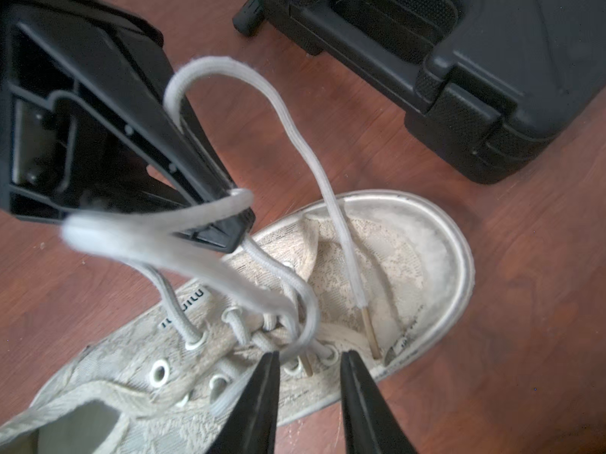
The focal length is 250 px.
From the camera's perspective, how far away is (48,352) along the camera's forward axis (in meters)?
0.19

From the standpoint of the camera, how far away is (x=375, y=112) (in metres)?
0.19

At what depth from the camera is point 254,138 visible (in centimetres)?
20.0

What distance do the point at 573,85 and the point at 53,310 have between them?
0.34 m

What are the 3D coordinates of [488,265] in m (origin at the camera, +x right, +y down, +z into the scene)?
(0.113, 0.021, 0.151)

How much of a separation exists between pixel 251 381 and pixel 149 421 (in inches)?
2.50

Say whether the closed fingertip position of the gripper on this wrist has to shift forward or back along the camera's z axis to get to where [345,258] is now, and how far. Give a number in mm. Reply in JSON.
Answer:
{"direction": "forward", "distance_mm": 28}

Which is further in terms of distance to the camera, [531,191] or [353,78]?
[353,78]

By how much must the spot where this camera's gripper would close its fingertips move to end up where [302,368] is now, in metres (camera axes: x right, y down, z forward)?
(-0.004, 0.009, 0.017)

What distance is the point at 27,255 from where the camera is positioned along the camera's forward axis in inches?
8.48

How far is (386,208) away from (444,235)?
29mm

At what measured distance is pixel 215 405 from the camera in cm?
10.9

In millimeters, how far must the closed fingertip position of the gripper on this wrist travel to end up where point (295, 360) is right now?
18

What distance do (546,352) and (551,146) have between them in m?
0.12

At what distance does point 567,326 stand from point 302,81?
228mm

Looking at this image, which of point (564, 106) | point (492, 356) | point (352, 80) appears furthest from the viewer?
point (352, 80)

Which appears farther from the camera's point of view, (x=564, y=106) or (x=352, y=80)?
(x=352, y=80)

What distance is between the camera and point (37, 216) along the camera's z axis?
0.321 feet

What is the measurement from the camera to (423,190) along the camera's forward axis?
0.17 m

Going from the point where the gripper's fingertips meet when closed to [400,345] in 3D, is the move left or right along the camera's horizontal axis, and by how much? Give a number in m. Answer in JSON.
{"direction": "right", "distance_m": 0.039}

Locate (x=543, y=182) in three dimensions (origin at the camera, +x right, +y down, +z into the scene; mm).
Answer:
(152, -26, 155)

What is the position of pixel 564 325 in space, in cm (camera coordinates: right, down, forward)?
(14.6, 5.1, 13.8)

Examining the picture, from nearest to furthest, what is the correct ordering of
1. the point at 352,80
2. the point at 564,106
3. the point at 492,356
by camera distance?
the point at 564,106
the point at 492,356
the point at 352,80

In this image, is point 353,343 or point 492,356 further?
point 492,356

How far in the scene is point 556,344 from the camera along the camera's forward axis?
13.7cm

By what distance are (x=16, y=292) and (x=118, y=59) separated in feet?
0.75

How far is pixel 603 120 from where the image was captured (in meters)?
0.16
